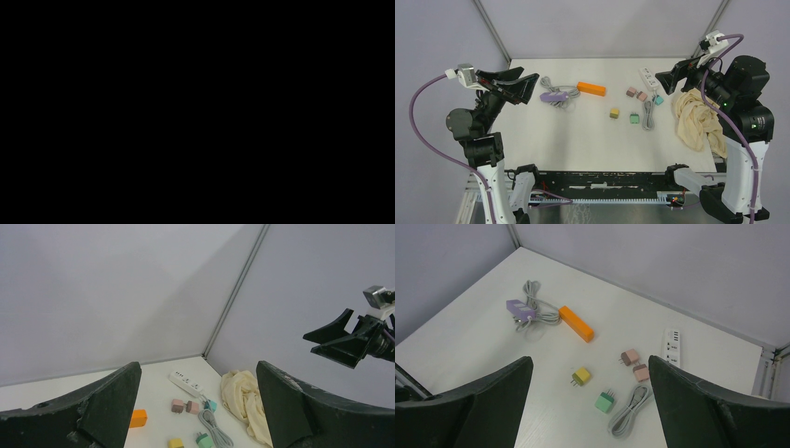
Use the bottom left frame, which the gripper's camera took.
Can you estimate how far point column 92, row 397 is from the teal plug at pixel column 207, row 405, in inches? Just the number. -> 31.2
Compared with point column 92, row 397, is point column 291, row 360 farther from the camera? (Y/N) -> Y.
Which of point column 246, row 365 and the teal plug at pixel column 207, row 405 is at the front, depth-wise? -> teal plug at pixel column 207, row 405
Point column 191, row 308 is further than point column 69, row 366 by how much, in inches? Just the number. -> 9.2
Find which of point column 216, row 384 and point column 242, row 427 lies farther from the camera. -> point column 216, row 384
